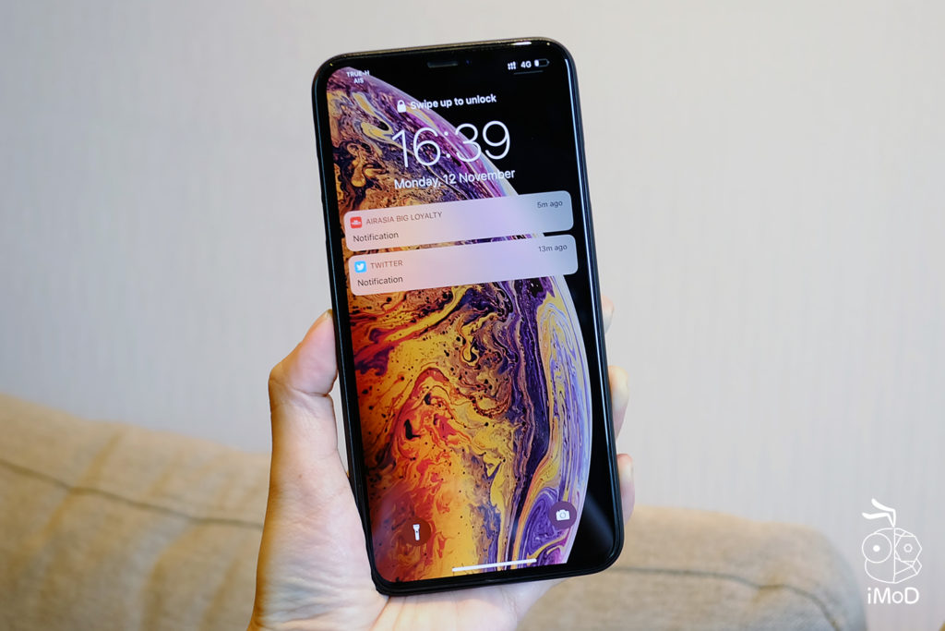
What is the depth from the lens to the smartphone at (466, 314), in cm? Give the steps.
Edges: (441, 44), (493, 584)
Actual size parallel to the image plane ≈ 15.8 cm
Size in pixels = √((493 - 441)² + (584 - 44)²) = 542 px
Focal length ≈ 710 px
Depth = focal length · actual size / size in pixels = 710 · 15.8 / 542 = 20.7 cm
